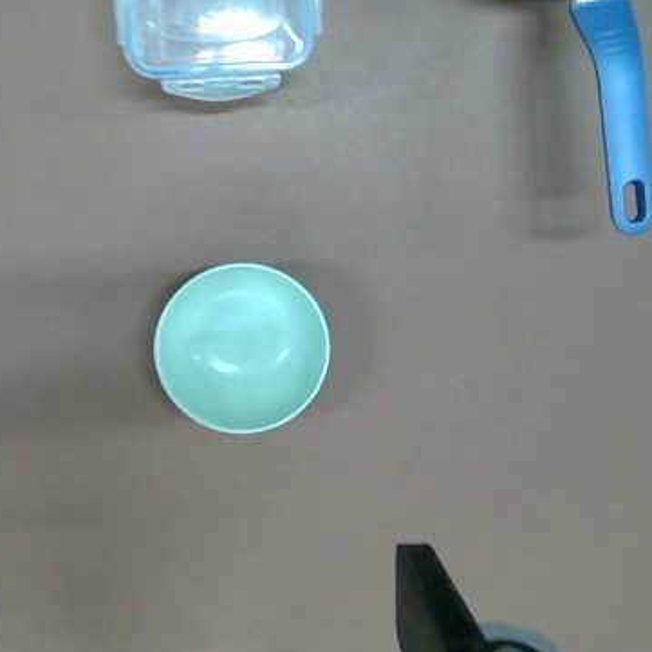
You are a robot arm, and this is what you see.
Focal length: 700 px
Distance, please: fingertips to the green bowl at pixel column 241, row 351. 42.3 centimeters away.
